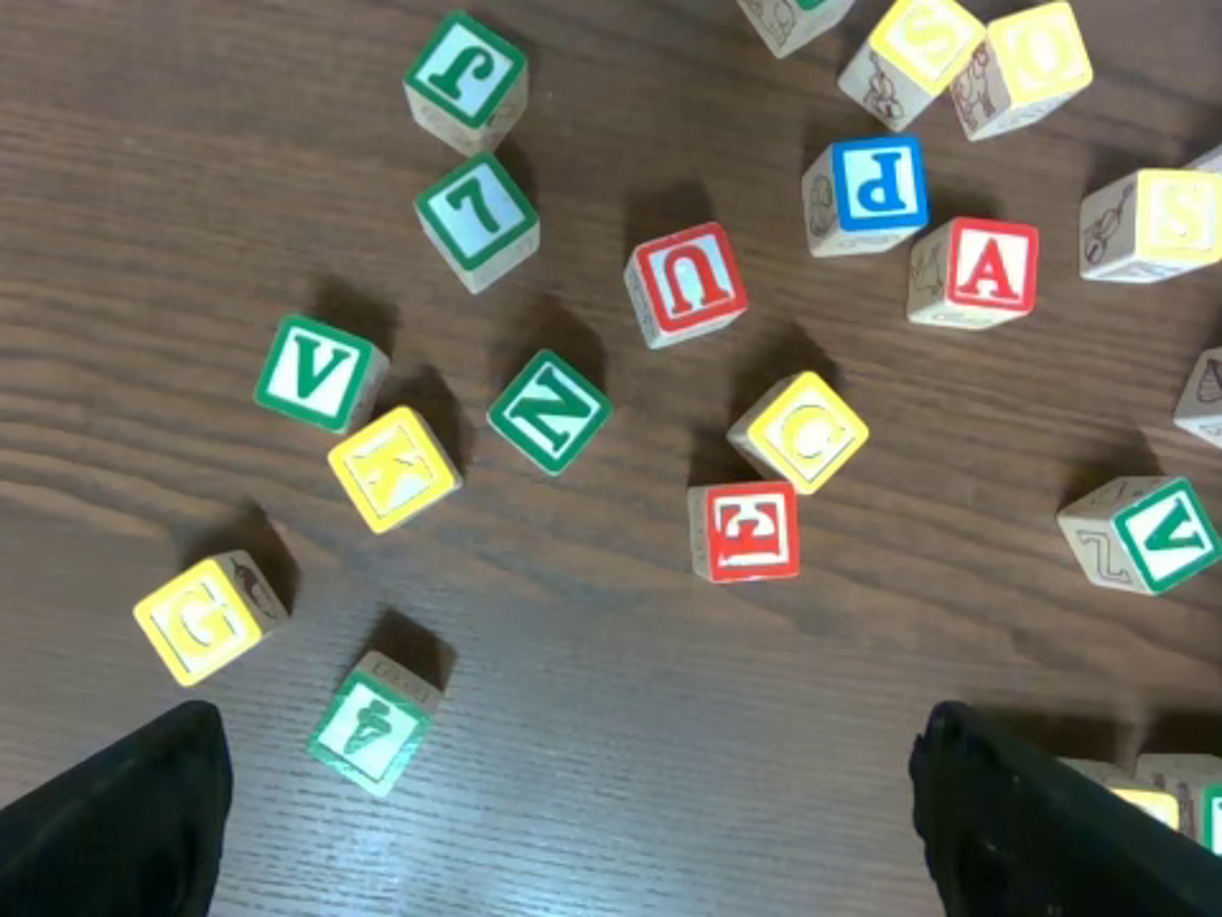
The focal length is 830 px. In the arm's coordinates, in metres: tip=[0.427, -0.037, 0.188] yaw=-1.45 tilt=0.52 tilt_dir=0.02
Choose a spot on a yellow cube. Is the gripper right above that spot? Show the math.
Yellow cube: at (393, 467)
Spot straight below the gripper: (527, 589)
Gap right in the image: about -0.042 m
Gap up in the image: about 0.040 m
Image right, in the arm's axes = (cos(yaw), sin(yaw)) = (cos(-1.45), sin(-1.45)) = (0.121, -0.993)
Image up, in the arm's axes = (-sin(yaw), cos(yaw)) = (0.993, 0.121)
Move = gap right * image right + gap up * image up = -0.042 * (0.121, -0.993) + 0.040 * (0.993, 0.121) = (0.035, 0.047) m
Goal = tip + move = (0.427, -0.037) + (0.035, 0.047) = (0.462, 0.010) m
Distance to move = sqrt(0.035^2 + 0.047^2) = 0.059 m
Lined up (within 0.02 m)? 0.059 >= 0.02, so no
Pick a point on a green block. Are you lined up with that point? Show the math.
Green block: at (551, 408)
Spot straight below the gripper: (527, 589)
Gap right in the image: about 0.006 m
Gap up in the image: about 0.059 m
Image right, in the arm's axes = (cos(yaw), sin(yaw)) = (cos(-1.45), sin(-1.45)) = (0.121, -0.993)
Image up, in the arm's axes = (-sin(yaw), cos(yaw)) = (0.993, 0.121)
Move = gap right * image right + gap up * image up = 0.006 * (0.121, -0.993) + 0.059 * (0.993, 0.121) = (0.059, 0.001) m
Goal = tip + move = (0.427, -0.037) + (0.059, 0.001) = (0.486, -0.036) m
Distance to move = sqrt(0.059^2 + 0.001^2) = 0.059 m
Lined up (within 0.02 m)? 0.059 >= 0.02, so no
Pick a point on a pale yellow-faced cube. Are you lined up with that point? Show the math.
Pale yellow-faced cube: at (212, 612)
Spot straight below the gripper: (527, 589)
Gap right in the image: about -0.097 m
Gap up in the image: about -0.005 m
Image right, in the arm's axes = (cos(yaw), sin(yaw)) = (cos(-1.45), sin(-1.45)) = (0.121, -0.993)
Image up, in the arm's axes = (-sin(yaw), cos(yaw)) = (0.993, 0.121)
Move = gap right * image right + gap up * image up = -0.097 * (0.121, -0.993) + (-0.005) * (0.993, 0.121) = (-0.017, 0.096) m
Goal = tip + move = (0.427, -0.037) + (-0.017, 0.096) = (0.410, 0.059) m
Distance to move = sqrt((-0.017)^2 + 0.096^2) = 0.097 m
Lined up (within 0.02 m)? 0.097 >= 0.02, so no
